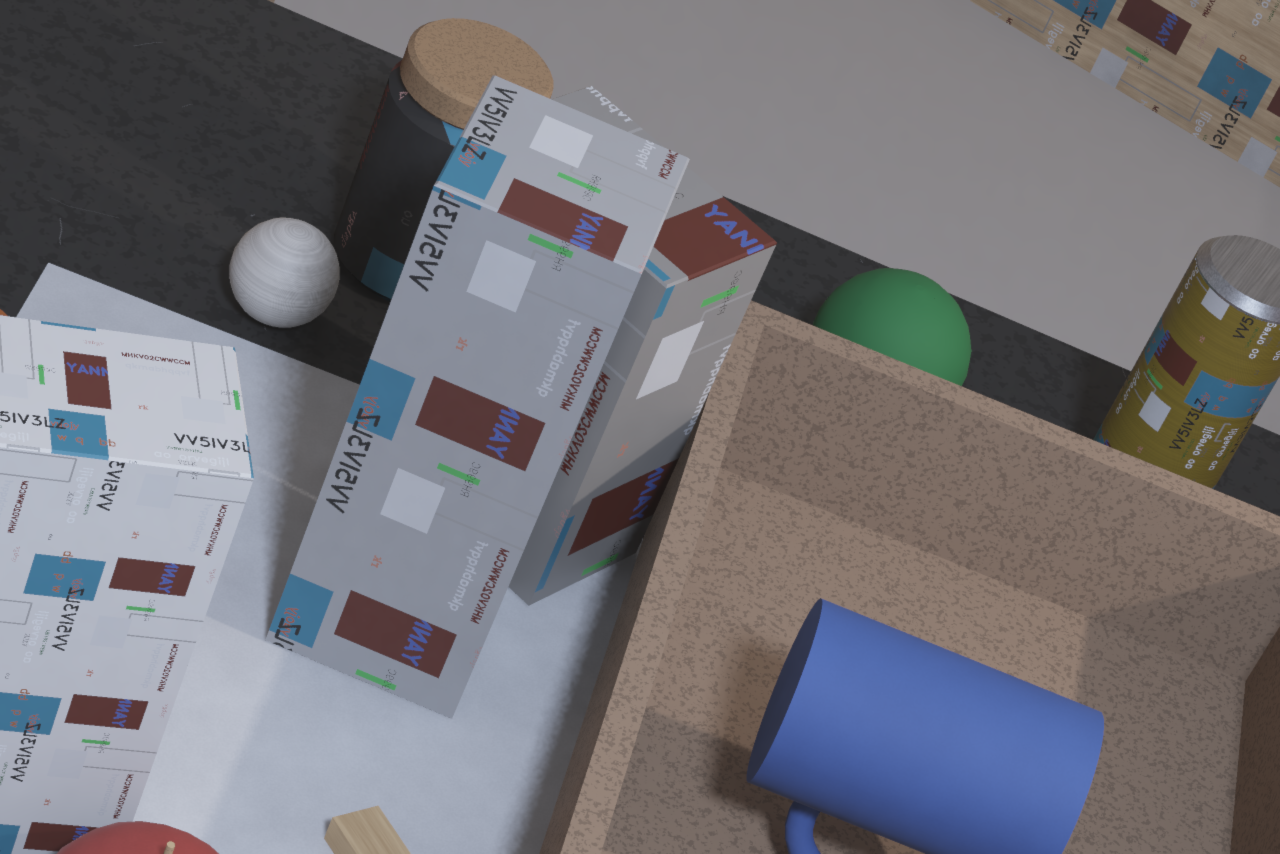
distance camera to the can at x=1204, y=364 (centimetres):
136
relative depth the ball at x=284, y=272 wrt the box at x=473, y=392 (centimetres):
19
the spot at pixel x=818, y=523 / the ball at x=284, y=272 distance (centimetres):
23
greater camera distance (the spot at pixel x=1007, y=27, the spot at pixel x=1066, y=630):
spot at pixel x=1007, y=27
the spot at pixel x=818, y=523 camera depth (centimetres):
136
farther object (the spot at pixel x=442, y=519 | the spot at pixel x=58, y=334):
spot at pixel x=442, y=519
